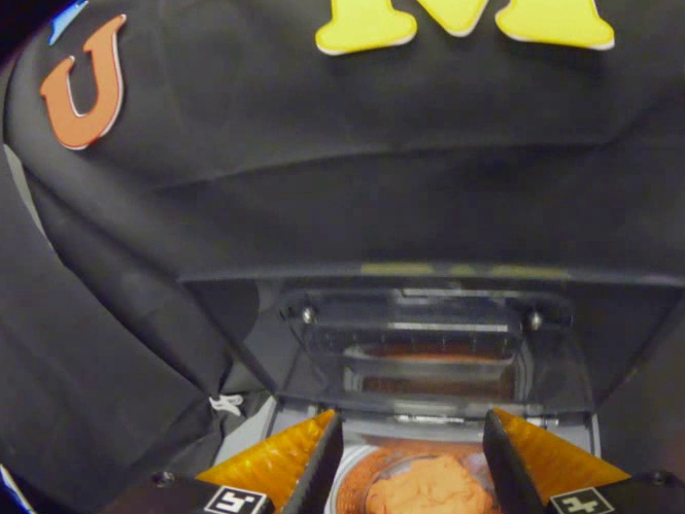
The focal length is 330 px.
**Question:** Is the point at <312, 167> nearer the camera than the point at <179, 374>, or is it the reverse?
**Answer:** It looks like the point at <312, 167> is nearer.

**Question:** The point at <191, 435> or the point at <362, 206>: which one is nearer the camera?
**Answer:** Closer: the point at <362, 206>

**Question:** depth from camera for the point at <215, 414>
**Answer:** I'd estimate 47.1 inches.

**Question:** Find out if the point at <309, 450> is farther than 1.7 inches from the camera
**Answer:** Yes

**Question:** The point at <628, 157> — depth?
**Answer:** Close to 12.9 inches.

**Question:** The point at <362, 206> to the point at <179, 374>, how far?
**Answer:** My estimate is 37.9 inches.

